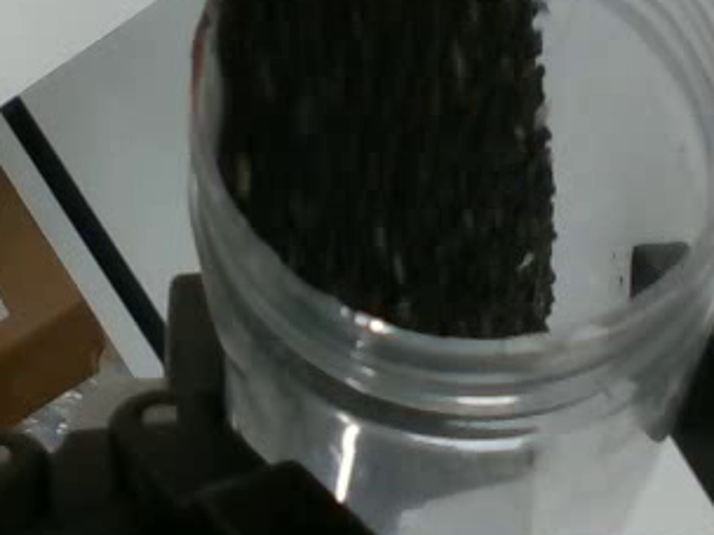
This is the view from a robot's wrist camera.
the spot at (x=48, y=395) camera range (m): 1.38
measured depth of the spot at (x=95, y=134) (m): 1.23
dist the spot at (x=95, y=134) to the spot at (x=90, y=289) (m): 0.14
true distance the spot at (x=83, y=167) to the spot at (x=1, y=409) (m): 0.29
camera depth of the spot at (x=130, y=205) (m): 1.23
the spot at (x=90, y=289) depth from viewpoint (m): 1.20
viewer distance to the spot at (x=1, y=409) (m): 1.38
